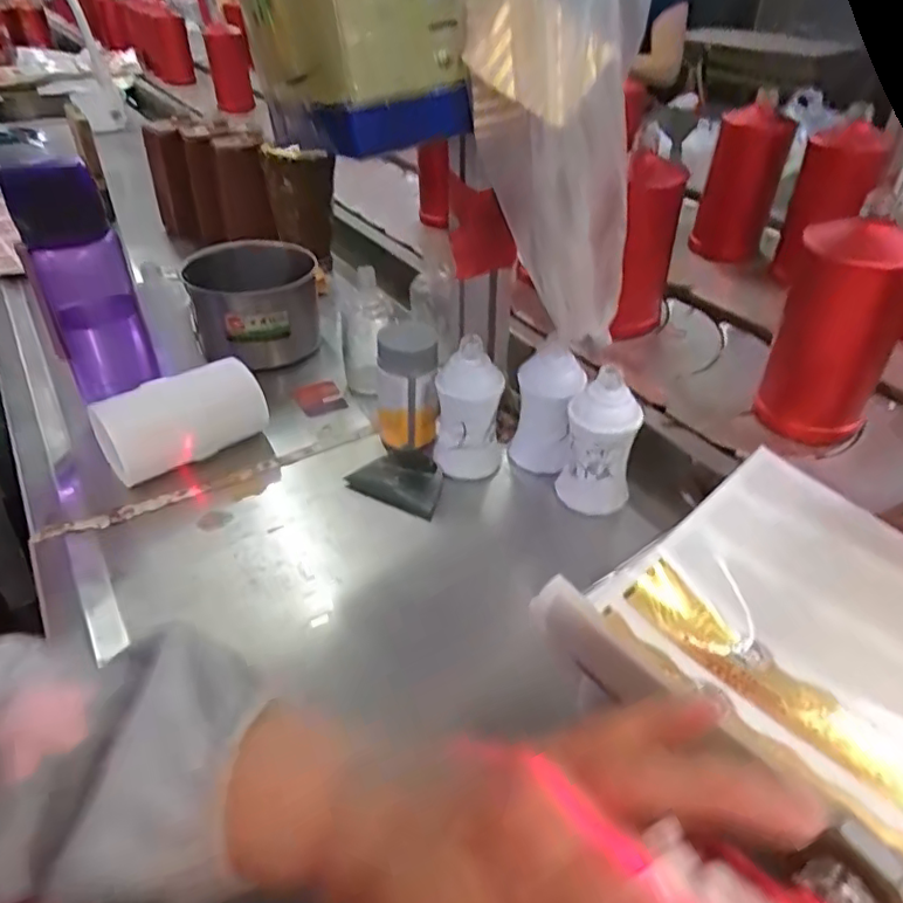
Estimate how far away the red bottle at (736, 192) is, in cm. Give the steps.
Opposite edges: (765, 102), (715, 262)
Actual size ≈ 20.8 cm
Apparent size = √((765 − 715)² + (262 − 102)²) = 168 px
Focal length ≈ 650 px
Depth = focal length × actual size ÷ apparent size = 650 × 20.8 ÷ 168 = 80.5 cm
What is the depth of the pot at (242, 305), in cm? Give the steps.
Opposite edges: (182, 279), (316, 279)
Actual size ≈ 14.7 cm
Apparent size = 316 − 182 = 134 px
Depth = focal length × actual size ÷ apparent size = 650 × 14.7 ÷ 134 = 71.3 cm
